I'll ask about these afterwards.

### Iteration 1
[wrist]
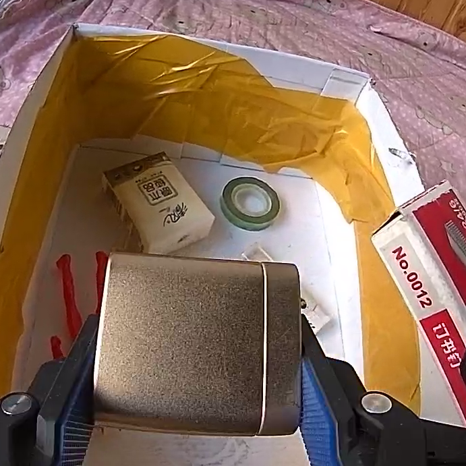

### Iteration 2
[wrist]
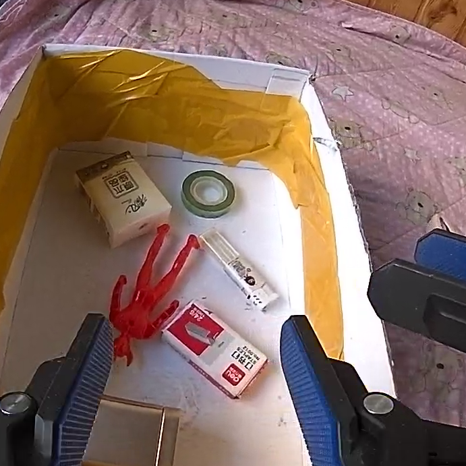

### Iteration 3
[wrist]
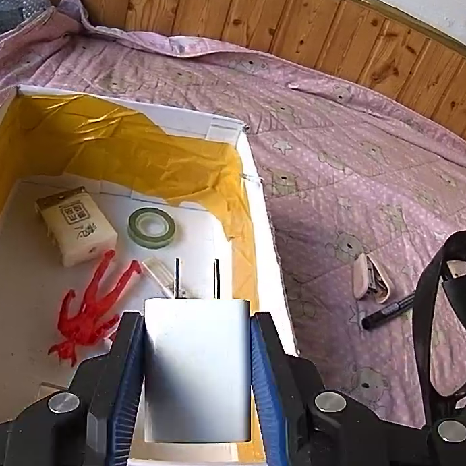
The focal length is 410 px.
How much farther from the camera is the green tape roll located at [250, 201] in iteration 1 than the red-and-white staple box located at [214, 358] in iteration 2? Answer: 59 millimeters
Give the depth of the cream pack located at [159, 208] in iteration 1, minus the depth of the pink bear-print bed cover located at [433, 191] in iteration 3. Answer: -352 millimeters
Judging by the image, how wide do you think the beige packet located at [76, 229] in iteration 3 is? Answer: ~55 millimeters
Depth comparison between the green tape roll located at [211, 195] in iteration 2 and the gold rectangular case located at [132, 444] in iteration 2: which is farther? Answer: the green tape roll
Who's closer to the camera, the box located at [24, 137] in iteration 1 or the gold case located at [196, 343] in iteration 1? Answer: the gold case
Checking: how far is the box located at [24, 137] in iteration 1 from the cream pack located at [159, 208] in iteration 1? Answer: ~115 millimeters
